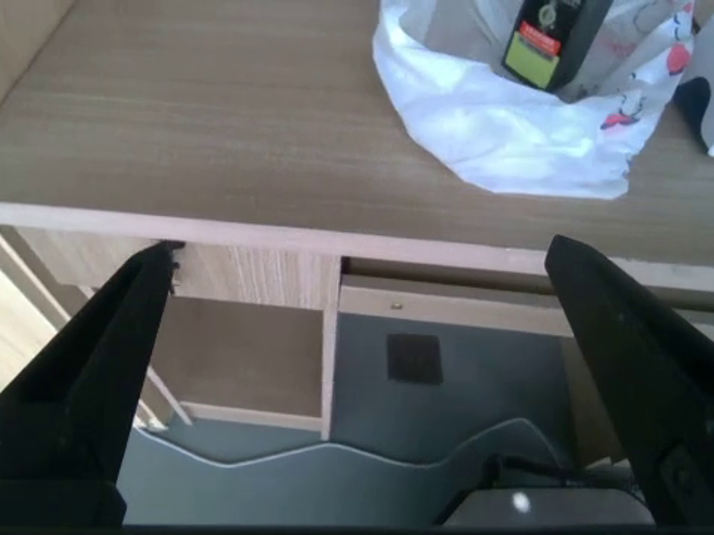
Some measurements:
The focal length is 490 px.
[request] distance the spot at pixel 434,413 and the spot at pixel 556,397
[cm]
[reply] 26 cm
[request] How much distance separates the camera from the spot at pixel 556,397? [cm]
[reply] 106 cm
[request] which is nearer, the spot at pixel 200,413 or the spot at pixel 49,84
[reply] The spot at pixel 49,84
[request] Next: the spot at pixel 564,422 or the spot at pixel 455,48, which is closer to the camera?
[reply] The spot at pixel 455,48
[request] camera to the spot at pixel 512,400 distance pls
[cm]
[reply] 105 cm
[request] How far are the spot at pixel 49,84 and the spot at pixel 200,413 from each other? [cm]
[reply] 69 cm
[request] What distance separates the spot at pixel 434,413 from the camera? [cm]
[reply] 102 cm
